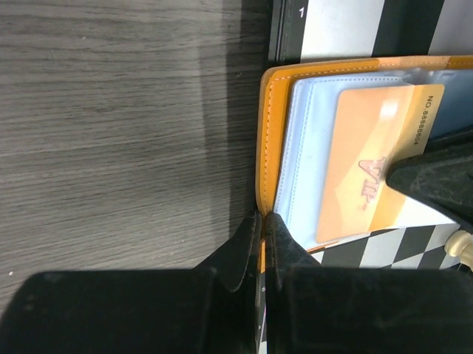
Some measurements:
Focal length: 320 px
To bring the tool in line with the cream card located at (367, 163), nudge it right.
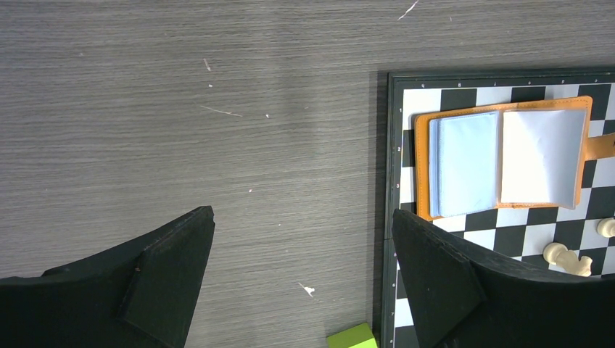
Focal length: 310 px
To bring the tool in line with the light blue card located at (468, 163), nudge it right.
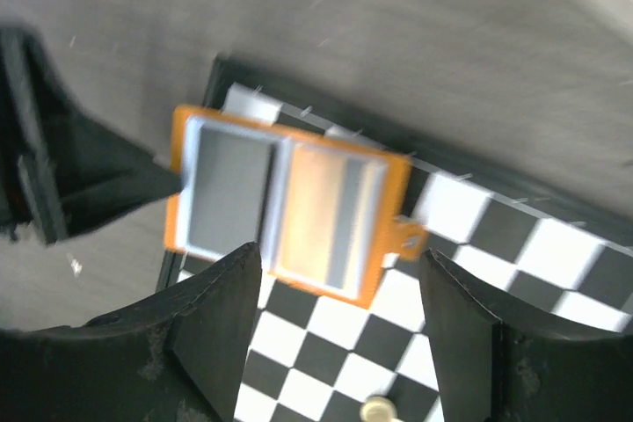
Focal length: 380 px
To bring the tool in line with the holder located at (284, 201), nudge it left.
